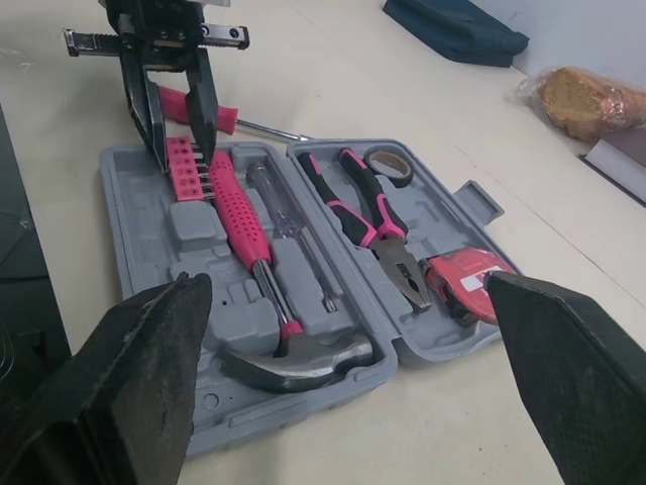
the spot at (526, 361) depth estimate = 3.2 inches
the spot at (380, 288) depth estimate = 9.2 inches
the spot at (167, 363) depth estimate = 2.7 inches
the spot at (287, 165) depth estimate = 11.5 inches
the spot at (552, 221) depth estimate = 15.4 inches
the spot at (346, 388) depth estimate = 7.2 inches
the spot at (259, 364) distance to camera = 7.1 inches
